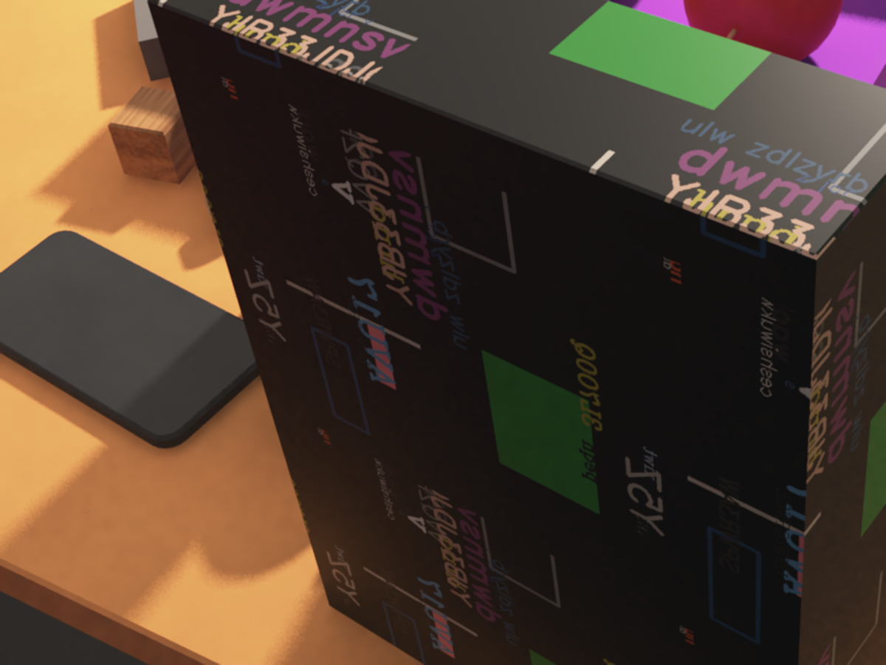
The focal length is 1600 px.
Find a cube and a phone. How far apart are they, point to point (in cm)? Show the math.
Cube: at (153, 137), depth ≈ 82.8 cm
Phone: at (122, 338), depth ≈ 75.5 cm
Gap across the image ≈ 10.4 cm
Depth gap = 82.8 − 75.5 = 7.3 cm
Total distance = √(gap across the image² + depth gap²) = √(10.4² + 7.3²) = 12.7 cm
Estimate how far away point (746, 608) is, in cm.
43.7
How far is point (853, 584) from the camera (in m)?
0.452
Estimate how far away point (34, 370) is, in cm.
75.3
